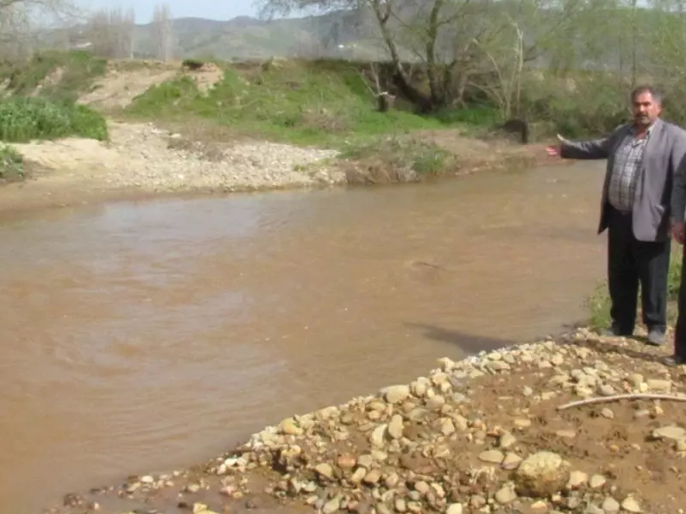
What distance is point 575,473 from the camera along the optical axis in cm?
440

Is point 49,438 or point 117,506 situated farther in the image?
point 49,438

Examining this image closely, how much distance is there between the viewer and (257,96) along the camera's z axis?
85.0ft

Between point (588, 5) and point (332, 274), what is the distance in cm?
2074

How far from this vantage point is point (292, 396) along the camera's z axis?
6.66m

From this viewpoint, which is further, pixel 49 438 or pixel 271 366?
pixel 271 366

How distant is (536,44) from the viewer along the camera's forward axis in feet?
91.5

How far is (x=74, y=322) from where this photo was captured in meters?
8.93

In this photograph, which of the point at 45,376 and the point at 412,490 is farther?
the point at 45,376

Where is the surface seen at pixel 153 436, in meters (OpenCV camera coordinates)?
(-1.19, 1.13, 6.05)

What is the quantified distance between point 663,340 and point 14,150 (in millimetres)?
13912

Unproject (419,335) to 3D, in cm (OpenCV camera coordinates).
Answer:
(65, 67, 798)

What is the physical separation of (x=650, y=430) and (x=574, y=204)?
12.2 m

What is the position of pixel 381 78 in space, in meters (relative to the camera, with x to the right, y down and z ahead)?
(1.25, -5.75, 30.03)

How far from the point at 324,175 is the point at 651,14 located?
1411 centimetres

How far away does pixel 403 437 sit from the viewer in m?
5.06

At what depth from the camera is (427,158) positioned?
2035 cm

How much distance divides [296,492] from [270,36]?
5412cm

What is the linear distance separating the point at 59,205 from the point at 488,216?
7194 mm

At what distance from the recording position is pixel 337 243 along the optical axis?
41.9 ft

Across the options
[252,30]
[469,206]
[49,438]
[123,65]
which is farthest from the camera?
[252,30]

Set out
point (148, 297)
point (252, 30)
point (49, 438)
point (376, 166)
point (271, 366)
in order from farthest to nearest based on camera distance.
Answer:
point (252, 30) > point (376, 166) > point (148, 297) > point (271, 366) > point (49, 438)

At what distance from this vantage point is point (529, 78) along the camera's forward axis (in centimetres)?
2820
